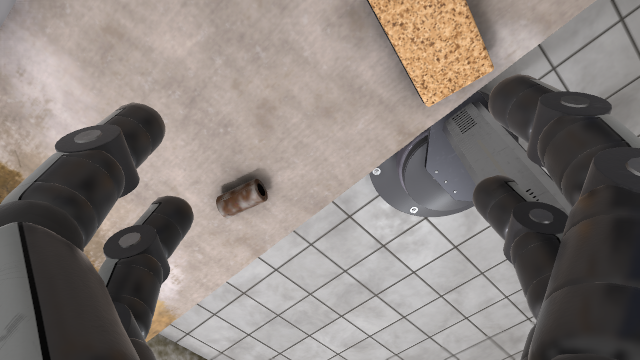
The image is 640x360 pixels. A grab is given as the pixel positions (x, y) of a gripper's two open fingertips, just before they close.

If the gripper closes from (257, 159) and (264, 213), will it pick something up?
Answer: Yes

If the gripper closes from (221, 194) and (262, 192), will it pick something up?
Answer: No

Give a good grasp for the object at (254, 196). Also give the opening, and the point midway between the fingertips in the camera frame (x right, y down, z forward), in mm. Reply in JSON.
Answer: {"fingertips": [[230, 177], [253, 208]], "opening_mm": 45, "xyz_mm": [-83, 14, 418]}

